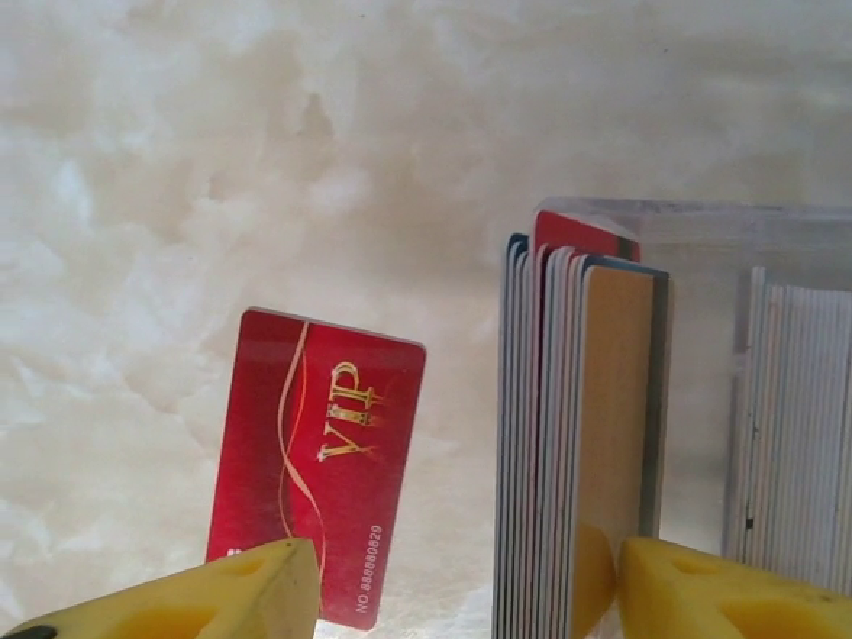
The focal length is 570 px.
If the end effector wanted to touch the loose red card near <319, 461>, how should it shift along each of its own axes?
4.2 cm left, 2.7 cm down, 6.4 cm forward
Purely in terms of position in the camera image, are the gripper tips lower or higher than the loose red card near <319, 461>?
Lower
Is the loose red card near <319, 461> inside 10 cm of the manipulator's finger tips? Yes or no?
Yes
